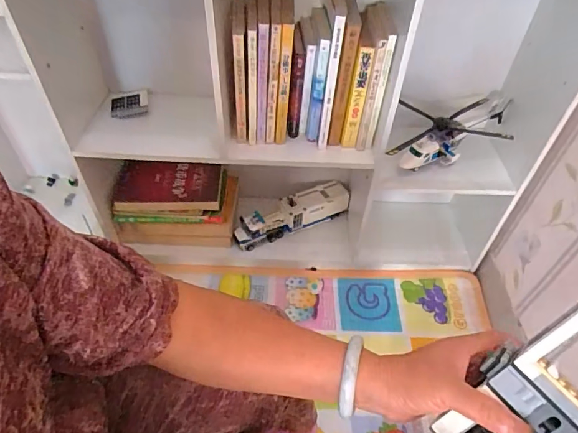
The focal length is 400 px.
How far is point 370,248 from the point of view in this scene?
1.021 metres

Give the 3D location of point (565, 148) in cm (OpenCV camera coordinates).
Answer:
(48.3, -11.8, 70.4)

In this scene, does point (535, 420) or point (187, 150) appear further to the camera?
point (187, 150)

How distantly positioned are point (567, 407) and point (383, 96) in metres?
0.564

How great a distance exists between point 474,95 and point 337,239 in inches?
18.14

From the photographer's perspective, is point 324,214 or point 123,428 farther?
point 324,214

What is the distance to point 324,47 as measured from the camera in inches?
26.83

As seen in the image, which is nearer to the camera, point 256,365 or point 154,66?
point 256,365

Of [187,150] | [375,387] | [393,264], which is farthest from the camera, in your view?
[393,264]

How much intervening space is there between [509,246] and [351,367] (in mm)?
690

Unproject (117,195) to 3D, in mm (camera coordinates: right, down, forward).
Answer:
(-409, -50, 963)

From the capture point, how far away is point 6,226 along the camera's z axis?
243 mm

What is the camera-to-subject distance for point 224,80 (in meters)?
0.753

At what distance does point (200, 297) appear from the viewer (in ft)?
1.314

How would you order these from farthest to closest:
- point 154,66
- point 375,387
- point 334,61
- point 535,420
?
point 154,66, point 334,61, point 375,387, point 535,420

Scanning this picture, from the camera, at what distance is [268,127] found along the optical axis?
2.645 feet

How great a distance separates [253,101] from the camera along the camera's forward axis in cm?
77.4

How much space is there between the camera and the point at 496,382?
30.8 cm

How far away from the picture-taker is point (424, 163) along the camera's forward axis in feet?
2.733

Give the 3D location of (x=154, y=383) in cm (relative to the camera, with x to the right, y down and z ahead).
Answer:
(-14.3, 17.8, 43.1)

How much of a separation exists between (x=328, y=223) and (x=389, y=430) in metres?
0.507

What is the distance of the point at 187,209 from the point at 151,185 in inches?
4.54

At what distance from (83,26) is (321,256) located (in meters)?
0.724
